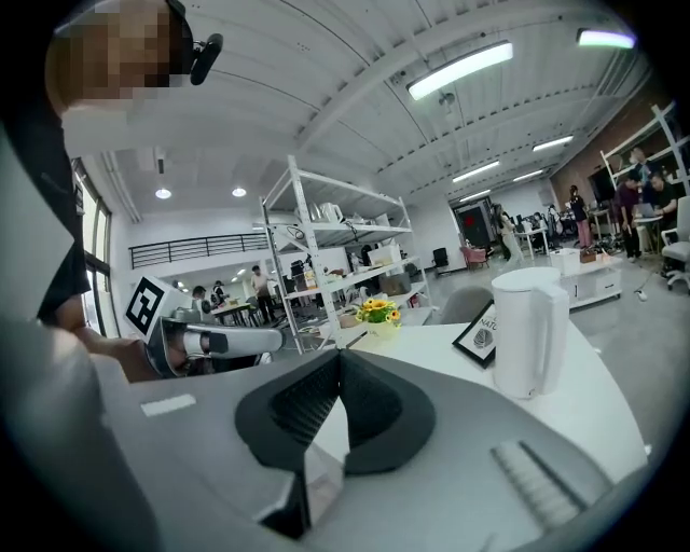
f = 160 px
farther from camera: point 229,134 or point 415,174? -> point 415,174
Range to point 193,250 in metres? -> 4.25 meters
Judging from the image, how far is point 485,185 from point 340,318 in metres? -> 6.09 meters
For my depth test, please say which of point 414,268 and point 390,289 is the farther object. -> point 414,268
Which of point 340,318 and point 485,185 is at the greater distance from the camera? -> point 485,185
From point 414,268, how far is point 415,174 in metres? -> 2.99 meters
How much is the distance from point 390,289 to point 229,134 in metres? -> 2.50 meters
